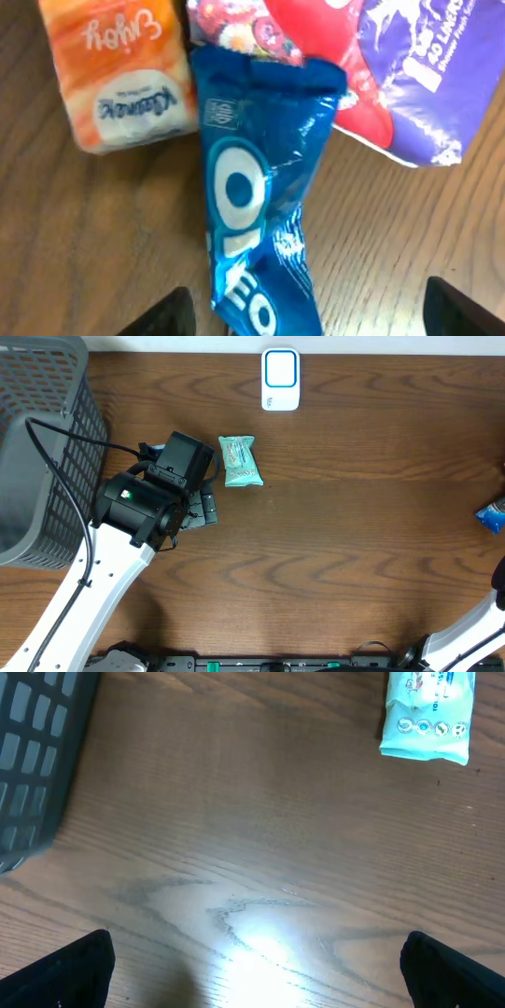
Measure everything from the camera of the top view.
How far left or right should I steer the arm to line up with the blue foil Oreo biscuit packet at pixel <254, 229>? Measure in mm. 18 millimetres left
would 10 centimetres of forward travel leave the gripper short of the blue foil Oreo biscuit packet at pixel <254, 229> no
